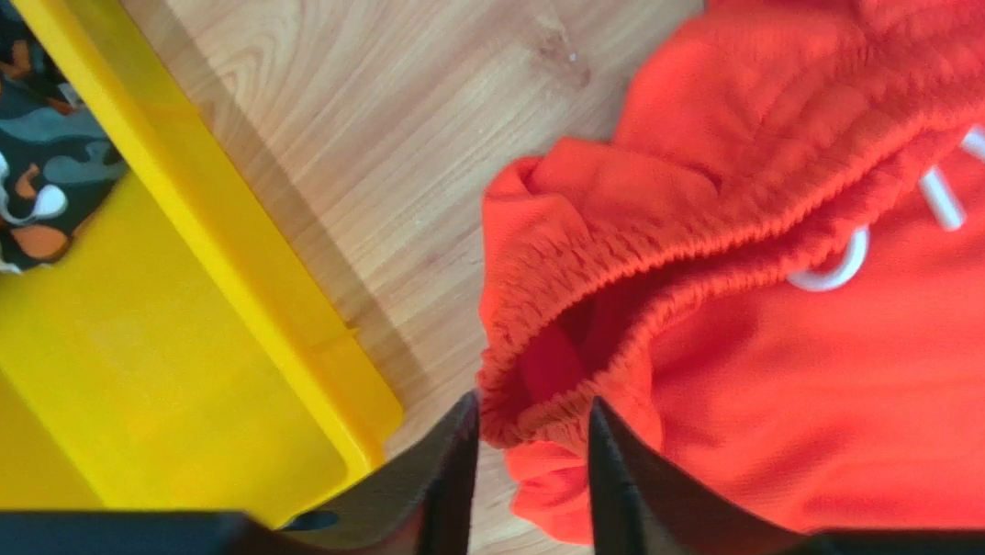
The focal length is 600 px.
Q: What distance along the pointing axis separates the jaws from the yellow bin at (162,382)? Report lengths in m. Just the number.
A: 0.110
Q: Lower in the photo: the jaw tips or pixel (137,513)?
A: pixel (137,513)
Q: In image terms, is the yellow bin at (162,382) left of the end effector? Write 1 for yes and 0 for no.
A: 1
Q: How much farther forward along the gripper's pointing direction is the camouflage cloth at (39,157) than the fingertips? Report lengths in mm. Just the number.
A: 145
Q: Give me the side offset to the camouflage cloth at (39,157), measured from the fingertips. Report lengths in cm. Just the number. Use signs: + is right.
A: -22.1
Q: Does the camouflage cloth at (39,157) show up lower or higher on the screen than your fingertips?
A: higher
